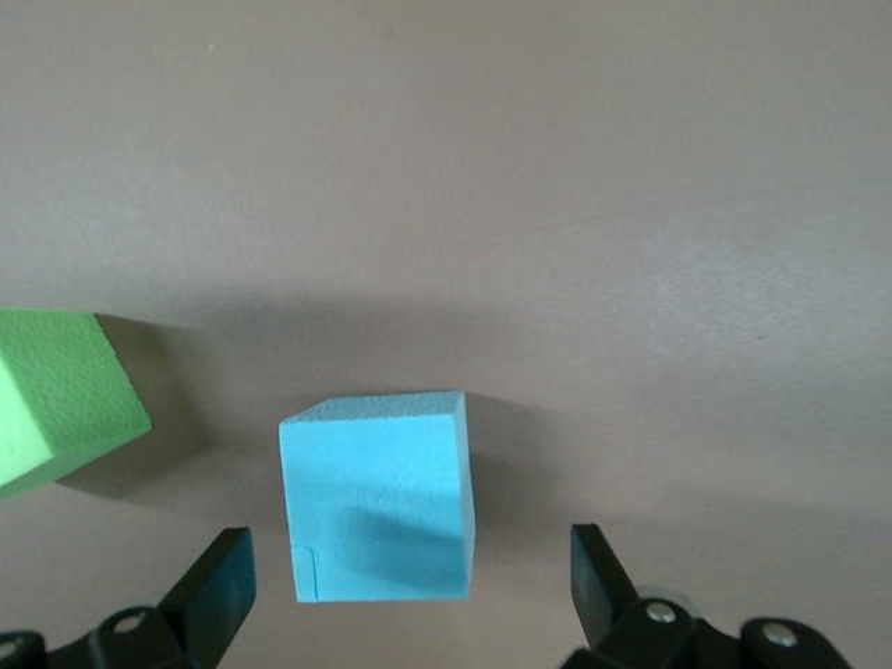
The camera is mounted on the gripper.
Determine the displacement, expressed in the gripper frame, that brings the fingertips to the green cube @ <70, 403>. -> Left 5.3 inches, up 1.1 inches and forward 1.8 inches
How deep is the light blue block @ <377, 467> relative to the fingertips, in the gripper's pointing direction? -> 0.5 inches
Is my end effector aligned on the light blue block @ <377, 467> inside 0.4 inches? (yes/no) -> No
